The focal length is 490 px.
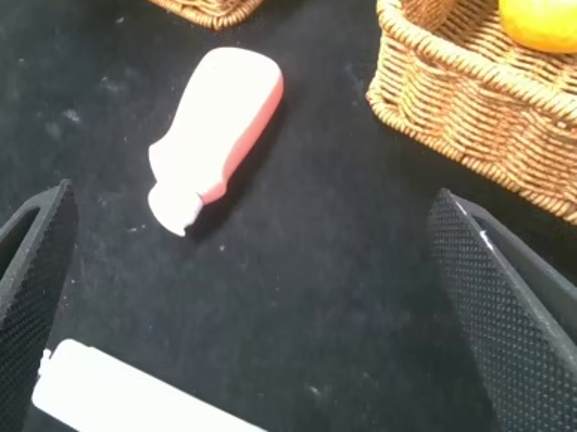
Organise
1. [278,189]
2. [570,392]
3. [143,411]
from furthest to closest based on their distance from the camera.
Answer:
[278,189]
[143,411]
[570,392]

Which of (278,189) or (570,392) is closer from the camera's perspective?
(570,392)

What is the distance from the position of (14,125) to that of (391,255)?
0.862ft

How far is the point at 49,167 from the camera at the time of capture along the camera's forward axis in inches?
11.68

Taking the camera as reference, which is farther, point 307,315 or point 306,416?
point 307,315

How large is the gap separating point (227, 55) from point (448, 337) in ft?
0.64

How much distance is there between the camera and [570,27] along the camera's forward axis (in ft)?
0.88

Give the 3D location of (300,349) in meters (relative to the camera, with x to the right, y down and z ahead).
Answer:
(0.005, 0.065, 0.236)

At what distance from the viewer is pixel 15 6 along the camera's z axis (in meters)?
0.37

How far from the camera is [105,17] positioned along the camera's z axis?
14.01 inches

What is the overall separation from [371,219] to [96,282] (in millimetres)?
155

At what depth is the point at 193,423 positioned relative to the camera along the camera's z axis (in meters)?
0.22

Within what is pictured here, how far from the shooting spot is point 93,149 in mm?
300

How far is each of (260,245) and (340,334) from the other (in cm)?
6.2

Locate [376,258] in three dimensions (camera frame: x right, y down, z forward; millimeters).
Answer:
(44, 22, 255)

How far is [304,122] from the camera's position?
0.970ft

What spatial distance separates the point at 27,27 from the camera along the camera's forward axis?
1.178 feet

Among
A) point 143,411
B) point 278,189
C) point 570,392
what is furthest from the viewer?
point 278,189

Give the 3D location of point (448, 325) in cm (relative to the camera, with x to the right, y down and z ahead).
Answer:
(7.3, 5.1, 23.7)

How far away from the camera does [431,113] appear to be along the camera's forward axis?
0.27 meters

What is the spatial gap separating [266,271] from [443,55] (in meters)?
0.13

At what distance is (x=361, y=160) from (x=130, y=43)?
189mm

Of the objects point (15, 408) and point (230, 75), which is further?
point (230, 75)
